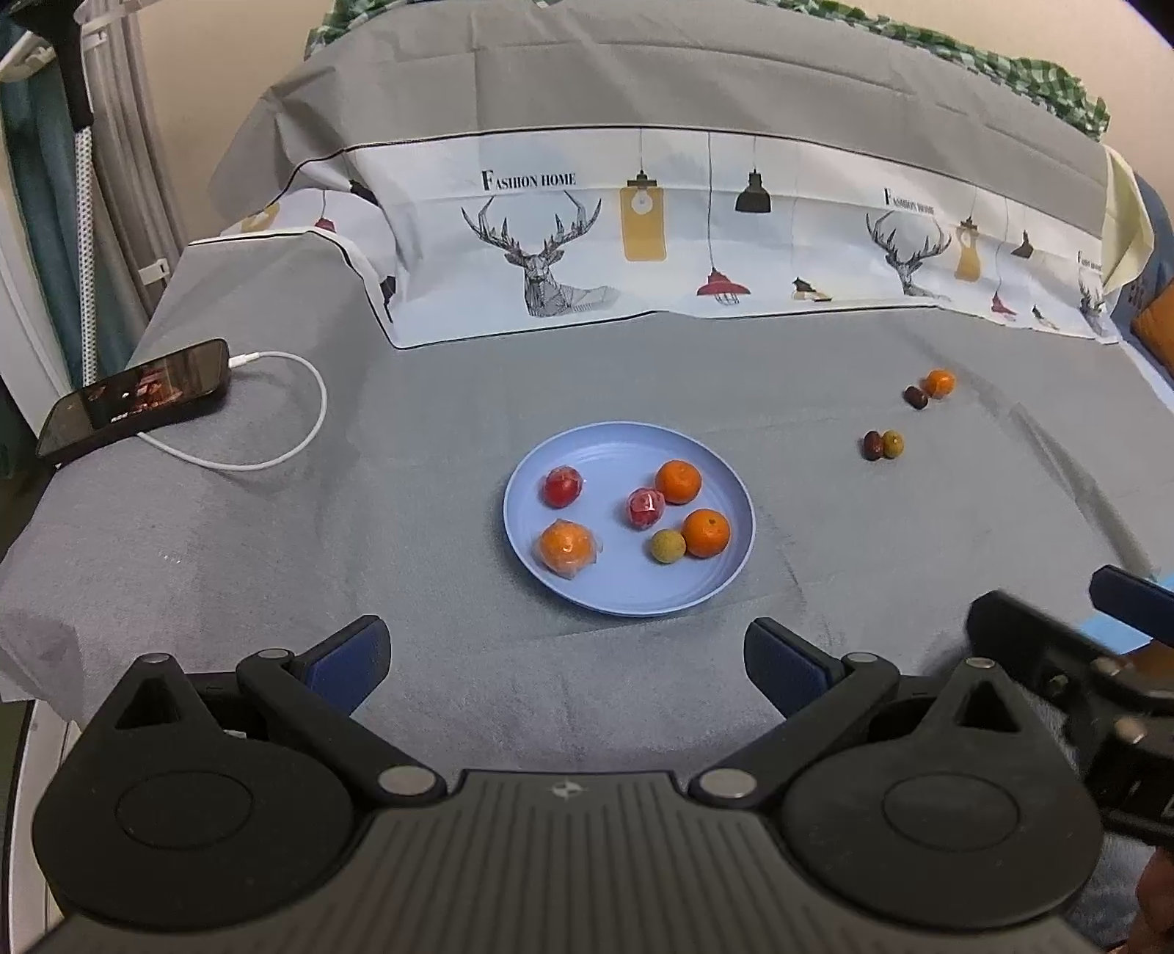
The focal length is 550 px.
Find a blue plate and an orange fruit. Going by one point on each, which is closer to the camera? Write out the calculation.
Blue plate: pixel (617, 459), depth ≈ 48.3 cm
Orange fruit: pixel (706, 531), depth ≈ 40.5 cm
Depths: 40.5 < 48.3
Closer: orange fruit
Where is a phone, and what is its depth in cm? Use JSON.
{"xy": [181, 385], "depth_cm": 29.5}
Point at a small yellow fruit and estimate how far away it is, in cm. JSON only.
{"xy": [666, 544], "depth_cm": 40.6}
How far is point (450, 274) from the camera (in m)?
0.668
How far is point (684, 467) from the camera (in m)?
0.450
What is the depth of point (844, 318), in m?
0.675
